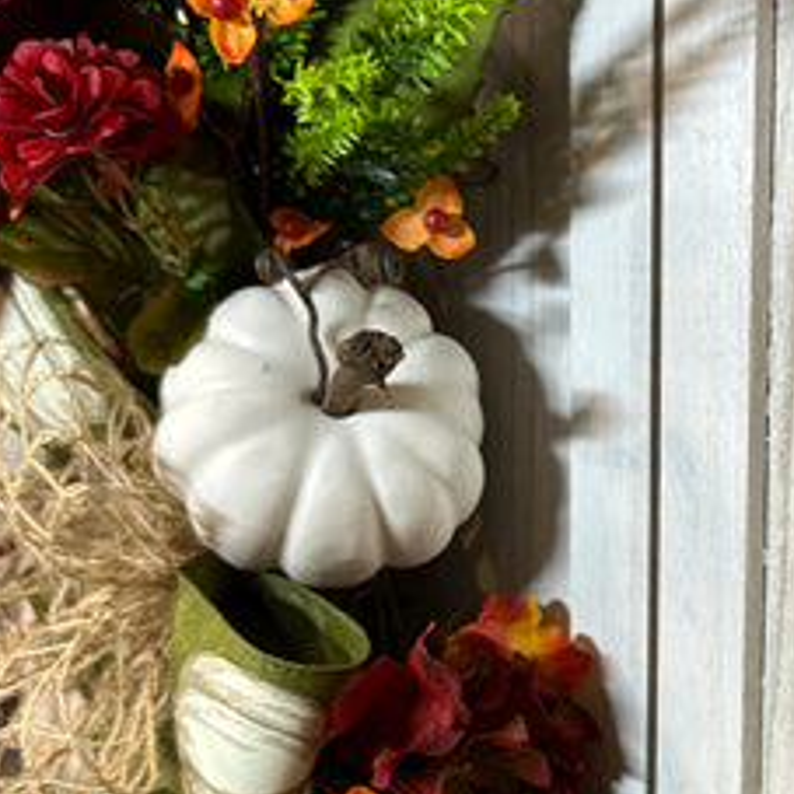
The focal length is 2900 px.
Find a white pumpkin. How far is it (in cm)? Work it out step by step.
Location: (313, 449)
Edges: (162, 400), (480, 470)
Size in the image = √((480 - 162)² + (470 - 400)²) = 326 px
Physical size ≈ 8.0 cm
Depth = focal length × physical size / size in the image = 2900 × 8.0 / 326 = 71.2 cm
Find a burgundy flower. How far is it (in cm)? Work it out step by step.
Location: (466, 722)
Edges: (327, 774), (592, 662)
Size in the image = √((592 - 327)² + (774 - 662)²) = 288 px
Physical size ≈ 7.3 cm
Depth = focal length × physical size / size in the image = 2900 × 7.3 / 288 = 73.5 cm
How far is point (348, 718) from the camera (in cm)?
70.3
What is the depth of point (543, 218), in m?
0.79
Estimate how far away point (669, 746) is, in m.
0.78
